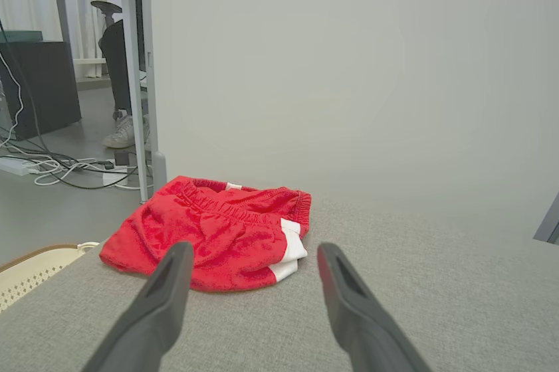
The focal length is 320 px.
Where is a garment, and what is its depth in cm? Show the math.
Position in the image: (213, 239)
Endpoints: (120, 226), (303, 246)
Apparent span = √((303 - 120)² + (246 - 226)²) = 184 px
Physical span ≈ 18.3 cm
Depth = focal length · physical span / apparent span = 320 · 18.3 / 184 = 31.8 cm
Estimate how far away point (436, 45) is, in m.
0.605
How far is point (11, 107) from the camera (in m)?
1.652
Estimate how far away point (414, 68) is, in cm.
63.6
